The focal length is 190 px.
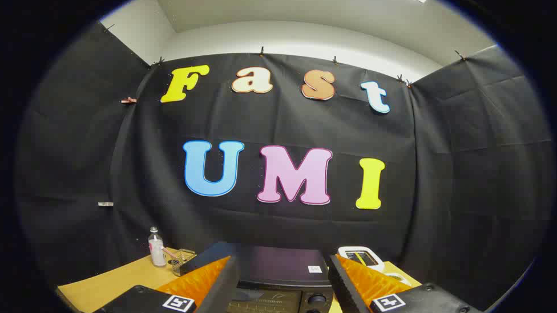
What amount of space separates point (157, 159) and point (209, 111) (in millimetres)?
426

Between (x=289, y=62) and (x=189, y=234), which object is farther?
(x=289, y=62)

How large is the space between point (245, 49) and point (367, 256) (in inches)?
61.30

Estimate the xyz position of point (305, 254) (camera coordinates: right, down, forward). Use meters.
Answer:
(0.075, 0.309, 0.447)

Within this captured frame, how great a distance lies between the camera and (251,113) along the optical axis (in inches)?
39.09

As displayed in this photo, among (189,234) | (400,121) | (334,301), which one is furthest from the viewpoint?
(400,121)

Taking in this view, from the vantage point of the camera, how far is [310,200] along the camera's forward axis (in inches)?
35.18

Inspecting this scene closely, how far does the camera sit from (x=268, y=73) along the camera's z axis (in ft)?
3.484

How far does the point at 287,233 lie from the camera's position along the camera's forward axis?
2.765 ft

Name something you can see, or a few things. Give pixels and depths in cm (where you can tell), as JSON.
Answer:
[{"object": "little wire holder", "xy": [180, 260]}, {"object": "black toaster oven", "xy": [277, 294], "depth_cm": 26.1}, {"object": "small clear bottle", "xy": [156, 247]}]

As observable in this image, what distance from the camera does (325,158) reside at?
0.949 m

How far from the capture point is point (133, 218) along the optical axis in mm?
787

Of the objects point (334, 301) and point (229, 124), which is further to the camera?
point (229, 124)

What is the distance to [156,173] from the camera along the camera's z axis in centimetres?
87.0

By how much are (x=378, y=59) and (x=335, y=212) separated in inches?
55.84

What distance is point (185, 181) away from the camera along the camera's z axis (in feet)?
2.916

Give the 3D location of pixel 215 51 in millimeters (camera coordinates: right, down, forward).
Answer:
(-479, -956, 1161)

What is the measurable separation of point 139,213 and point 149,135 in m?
0.530
